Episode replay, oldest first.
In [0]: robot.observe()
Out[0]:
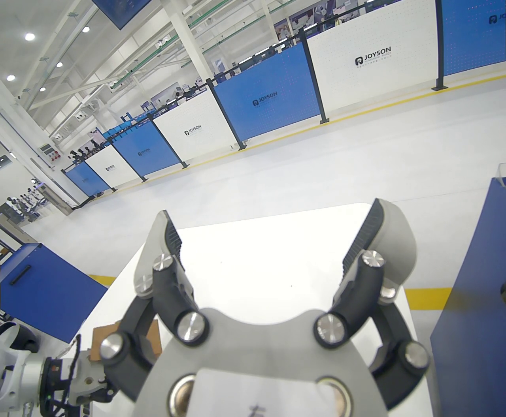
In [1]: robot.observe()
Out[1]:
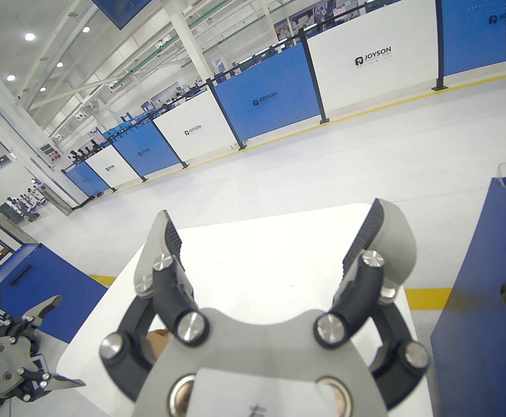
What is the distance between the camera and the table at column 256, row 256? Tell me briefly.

57.3 cm from the camera.

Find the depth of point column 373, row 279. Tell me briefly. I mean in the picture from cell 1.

6.6 cm or so.

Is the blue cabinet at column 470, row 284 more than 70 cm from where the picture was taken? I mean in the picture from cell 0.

nope

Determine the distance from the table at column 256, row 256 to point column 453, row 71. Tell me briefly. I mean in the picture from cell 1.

Close to 332.4 cm.

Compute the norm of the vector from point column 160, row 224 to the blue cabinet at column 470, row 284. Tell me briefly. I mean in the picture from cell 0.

Around 54.2 cm.

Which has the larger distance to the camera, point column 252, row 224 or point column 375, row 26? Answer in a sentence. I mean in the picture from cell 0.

Point column 375, row 26, it's more distant.

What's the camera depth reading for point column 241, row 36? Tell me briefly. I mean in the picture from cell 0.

Estimated at 371.9 cm.

